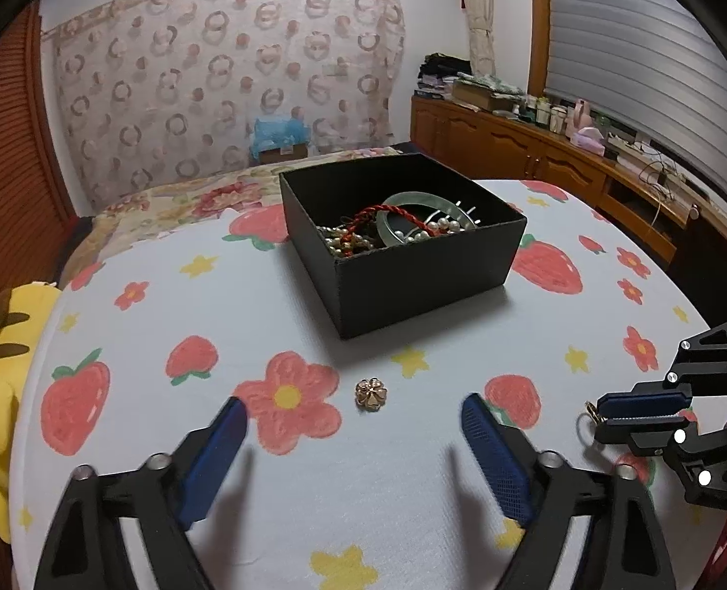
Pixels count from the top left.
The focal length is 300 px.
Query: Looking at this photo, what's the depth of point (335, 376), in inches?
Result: The depth is 6.0 inches.
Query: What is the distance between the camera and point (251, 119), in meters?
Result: Approximately 1.631 meters.
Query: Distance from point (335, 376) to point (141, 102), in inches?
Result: approx 82.6 inches
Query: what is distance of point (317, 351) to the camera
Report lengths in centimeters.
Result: It's 16.4 centimeters away.
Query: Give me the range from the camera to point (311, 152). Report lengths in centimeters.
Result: 191.4 centimeters or so.
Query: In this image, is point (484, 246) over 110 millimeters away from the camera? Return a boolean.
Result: True
